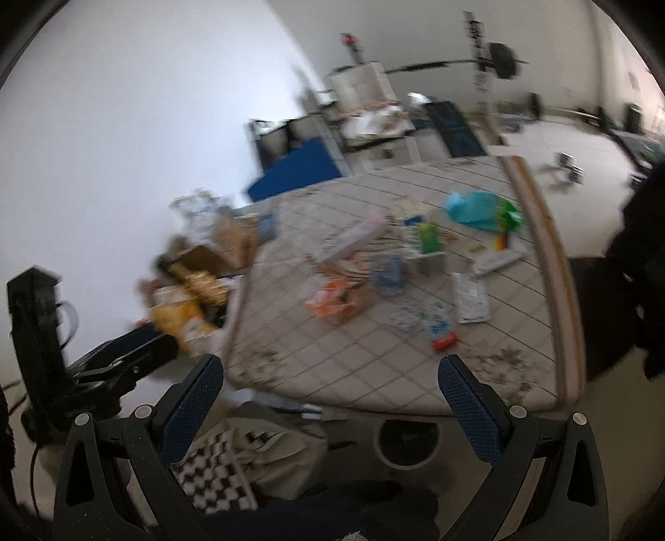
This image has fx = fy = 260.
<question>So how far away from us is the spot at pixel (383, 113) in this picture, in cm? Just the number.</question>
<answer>142.2</answer>
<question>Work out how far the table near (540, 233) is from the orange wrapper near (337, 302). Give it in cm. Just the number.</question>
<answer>52.0</answer>
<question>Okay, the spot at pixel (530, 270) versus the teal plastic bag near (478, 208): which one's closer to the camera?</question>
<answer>spot at pixel (530, 270)</answer>
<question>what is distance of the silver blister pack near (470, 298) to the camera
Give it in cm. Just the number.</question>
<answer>47.4</answer>
